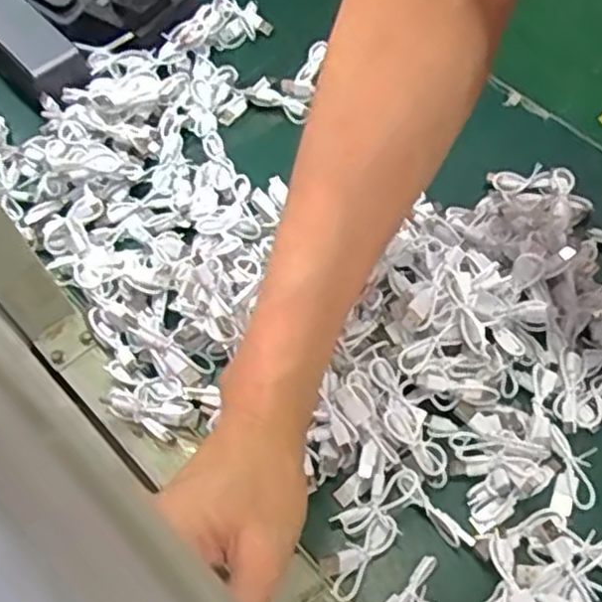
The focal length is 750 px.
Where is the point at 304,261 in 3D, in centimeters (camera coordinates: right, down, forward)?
(0.2, -1.9, 37.2)

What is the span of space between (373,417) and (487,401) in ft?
0.269

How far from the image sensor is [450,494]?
470 mm

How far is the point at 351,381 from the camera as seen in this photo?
0.474m

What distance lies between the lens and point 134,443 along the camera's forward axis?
1.680 ft

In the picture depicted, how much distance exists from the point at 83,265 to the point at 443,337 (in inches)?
10.41

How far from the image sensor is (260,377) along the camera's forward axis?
37.1 cm

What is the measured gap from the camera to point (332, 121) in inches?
14.97

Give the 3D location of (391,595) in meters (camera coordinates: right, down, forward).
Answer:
(0.055, 0.179, 0.442)

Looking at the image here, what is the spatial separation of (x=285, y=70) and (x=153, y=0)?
13.2 centimetres

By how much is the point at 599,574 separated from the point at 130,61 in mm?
567

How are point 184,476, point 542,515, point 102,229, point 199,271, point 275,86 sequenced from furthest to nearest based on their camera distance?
point 275,86
point 102,229
point 199,271
point 542,515
point 184,476

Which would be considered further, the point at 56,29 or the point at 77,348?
the point at 56,29

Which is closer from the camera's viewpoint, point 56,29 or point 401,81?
point 401,81

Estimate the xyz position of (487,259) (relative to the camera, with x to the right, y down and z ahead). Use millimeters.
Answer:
(129, -29, 517)

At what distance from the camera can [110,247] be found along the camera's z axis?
23.16 inches

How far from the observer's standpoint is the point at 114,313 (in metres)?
0.546

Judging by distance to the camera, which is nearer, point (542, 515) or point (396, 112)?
point (396, 112)

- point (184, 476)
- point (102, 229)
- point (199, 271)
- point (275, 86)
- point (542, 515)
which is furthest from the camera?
point (275, 86)

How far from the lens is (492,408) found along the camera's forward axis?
48.6 cm

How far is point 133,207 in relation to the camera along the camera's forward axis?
614mm

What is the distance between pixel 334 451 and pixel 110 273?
0.210 metres

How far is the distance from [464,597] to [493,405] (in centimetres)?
12.4
